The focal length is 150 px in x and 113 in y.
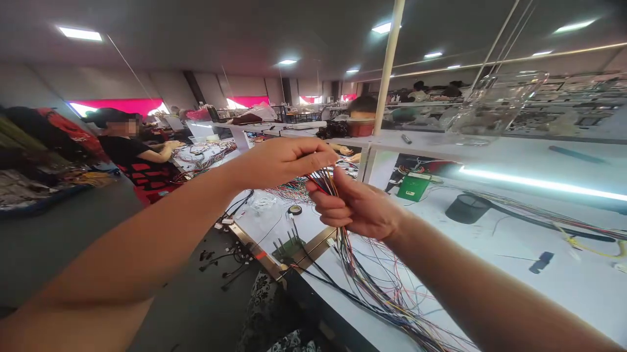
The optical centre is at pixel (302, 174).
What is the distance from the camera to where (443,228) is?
538mm

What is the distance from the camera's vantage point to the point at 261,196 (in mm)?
661

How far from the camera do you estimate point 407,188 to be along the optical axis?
639 millimetres

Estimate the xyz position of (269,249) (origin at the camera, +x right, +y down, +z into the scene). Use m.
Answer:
(-0.101, 0.304, 0.471)

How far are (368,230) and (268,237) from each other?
1.375ft

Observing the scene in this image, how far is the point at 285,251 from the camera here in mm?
458

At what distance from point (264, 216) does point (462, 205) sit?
68.6 centimetres

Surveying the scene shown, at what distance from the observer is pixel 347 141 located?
0.46 m

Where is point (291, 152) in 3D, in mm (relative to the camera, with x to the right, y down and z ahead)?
(-11, -29, 154)

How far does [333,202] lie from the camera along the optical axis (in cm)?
17.5

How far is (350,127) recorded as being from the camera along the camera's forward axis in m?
0.48

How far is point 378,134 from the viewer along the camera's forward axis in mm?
481

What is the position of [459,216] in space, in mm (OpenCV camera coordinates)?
(547, 195, 539)

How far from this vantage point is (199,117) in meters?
1.45
